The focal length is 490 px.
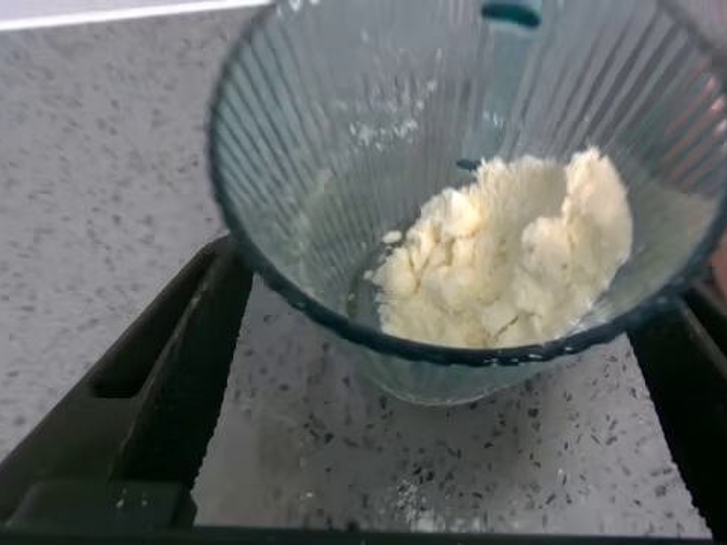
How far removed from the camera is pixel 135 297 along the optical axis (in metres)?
0.189

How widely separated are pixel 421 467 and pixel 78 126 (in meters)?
0.206

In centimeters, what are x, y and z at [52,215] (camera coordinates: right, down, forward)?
(-12.8, -2.3, 20.7)

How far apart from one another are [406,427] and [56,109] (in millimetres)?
211

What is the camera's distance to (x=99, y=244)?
199mm

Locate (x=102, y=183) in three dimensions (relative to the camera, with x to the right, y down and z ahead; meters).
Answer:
(-0.110, -0.037, 0.211)

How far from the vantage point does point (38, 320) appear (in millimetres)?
189

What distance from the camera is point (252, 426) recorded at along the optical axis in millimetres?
166

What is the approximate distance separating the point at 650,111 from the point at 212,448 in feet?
0.517

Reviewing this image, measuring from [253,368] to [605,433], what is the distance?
11.9 cm

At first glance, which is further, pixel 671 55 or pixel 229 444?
pixel 229 444

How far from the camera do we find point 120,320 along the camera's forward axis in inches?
7.33

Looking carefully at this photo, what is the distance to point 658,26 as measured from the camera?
0.090 meters

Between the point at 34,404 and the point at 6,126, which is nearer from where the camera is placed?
the point at 34,404

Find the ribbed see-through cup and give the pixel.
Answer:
(473, 197)

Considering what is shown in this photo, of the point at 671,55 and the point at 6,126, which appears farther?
the point at 6,126

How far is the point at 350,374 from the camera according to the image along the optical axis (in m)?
0.169

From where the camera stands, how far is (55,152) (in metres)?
0.220
